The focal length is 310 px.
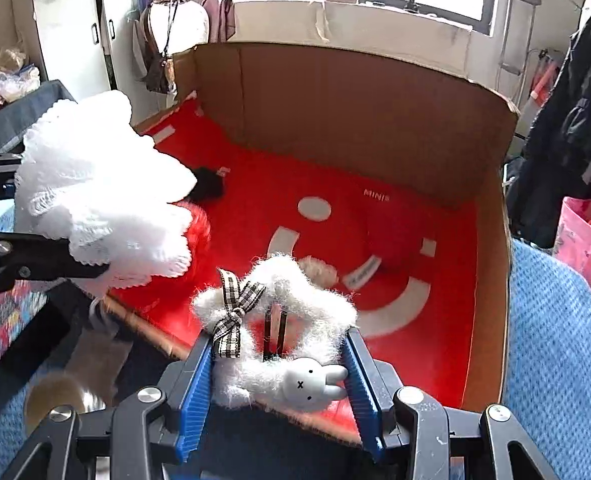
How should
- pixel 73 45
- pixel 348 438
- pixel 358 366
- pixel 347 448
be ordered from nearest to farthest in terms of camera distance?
pixel 358 366
pixel 348 438
pixel 347 448
pixel 73 45

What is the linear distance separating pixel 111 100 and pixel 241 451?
19.6 cm

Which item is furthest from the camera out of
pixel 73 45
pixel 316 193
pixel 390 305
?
pixel 73 45

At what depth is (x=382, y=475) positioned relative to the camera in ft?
0.41

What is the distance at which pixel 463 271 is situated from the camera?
23.7cm

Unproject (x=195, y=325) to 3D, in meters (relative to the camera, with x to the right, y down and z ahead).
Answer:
(-0.068, 0.058, 0.199)

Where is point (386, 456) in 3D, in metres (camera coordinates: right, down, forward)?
(0.024, 0.054, 0.062)

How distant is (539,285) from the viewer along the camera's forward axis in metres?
0.24

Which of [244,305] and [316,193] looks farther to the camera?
[316,193]

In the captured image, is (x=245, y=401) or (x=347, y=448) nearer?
(x=245, y=401)

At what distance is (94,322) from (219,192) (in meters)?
0.17

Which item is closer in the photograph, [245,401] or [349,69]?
[245,401]

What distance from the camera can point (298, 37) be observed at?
1.51m

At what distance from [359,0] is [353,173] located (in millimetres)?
1569

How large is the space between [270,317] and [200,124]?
323mm

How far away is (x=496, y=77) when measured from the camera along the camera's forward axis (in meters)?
1.15

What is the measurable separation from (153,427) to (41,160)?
0.10 metres

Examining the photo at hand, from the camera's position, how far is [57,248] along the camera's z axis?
0.296 feet

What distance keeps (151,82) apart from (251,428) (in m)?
1.85

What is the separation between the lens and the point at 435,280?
9.48 inches

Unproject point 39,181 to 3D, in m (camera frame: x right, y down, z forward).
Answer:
(-0.097, -0.024, 0.087)

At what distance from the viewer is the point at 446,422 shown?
6.2 cm

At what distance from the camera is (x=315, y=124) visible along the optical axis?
32.5 cm
